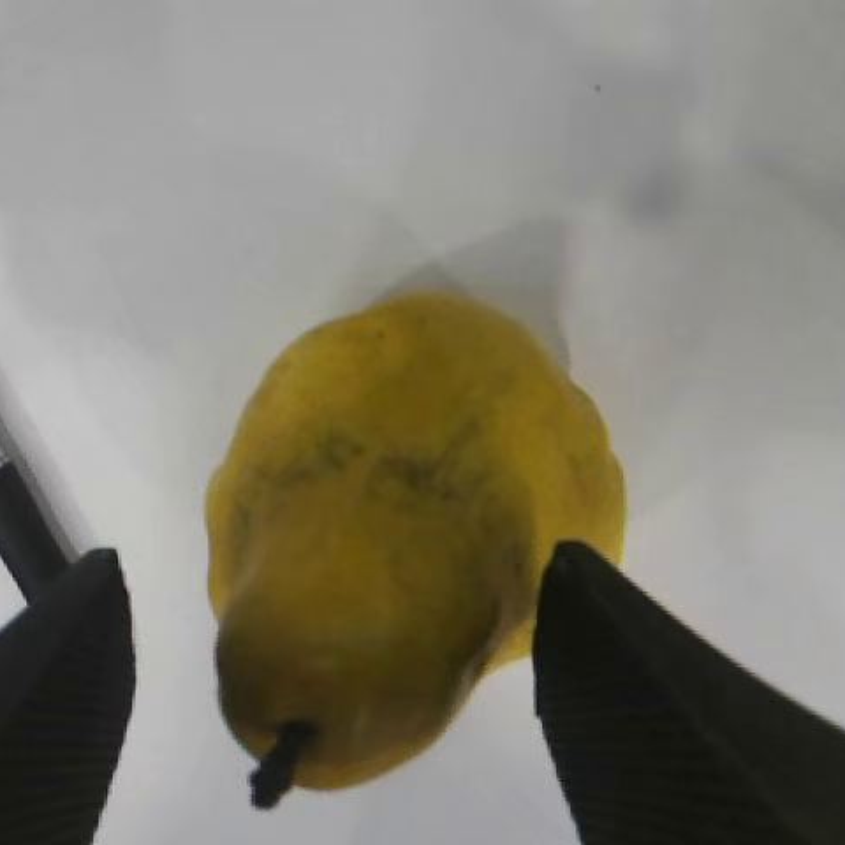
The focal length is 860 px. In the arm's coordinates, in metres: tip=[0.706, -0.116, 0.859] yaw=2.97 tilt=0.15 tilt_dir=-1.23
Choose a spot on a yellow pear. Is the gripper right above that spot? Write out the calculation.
Yellow pear: at (412, 511)
Going straight down, the gripper lands at: (327, 569)
Error right in the picture: about 0.012 m
Error up in the picture: about 0.009 m
Picture right, in the arm's axes = (cos(yaw), sin(yaw)) = (cos(2.97), sin(2.97)) = (-0.985, 0.171)
Picture up, in the arm's axes = (-sin(yaw), cos(yaw)) = (-0.171, -0.985)
Move = error right * picture right + error up * picture up = 0.012 * (-0.985, 0.171) + 0.009 * (-0.171, -0.985) = (-0.013, -0.007) m
Goal = tip + move = (0.706, -0.116) + (-0.013, -0.007) = (0.693, -0.123) m
Length of the move = sqrt((-0.013)^2 + (-0.007)^2) = 0.015 m
Lined up (within 0.02 m)? 0.015 < 0.02, so yes
